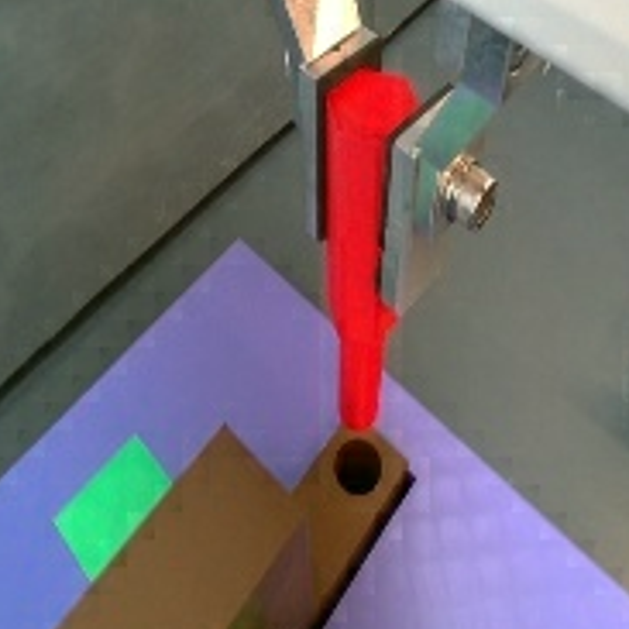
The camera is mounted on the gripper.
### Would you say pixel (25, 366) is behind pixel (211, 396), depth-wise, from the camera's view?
yes

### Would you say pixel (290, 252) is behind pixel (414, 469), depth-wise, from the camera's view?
yes

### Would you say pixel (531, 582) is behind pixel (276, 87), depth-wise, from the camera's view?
no

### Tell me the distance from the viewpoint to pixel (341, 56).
5.2 inches

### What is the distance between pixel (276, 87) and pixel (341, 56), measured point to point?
11.2 inches

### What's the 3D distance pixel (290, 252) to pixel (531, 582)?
8.5 inches

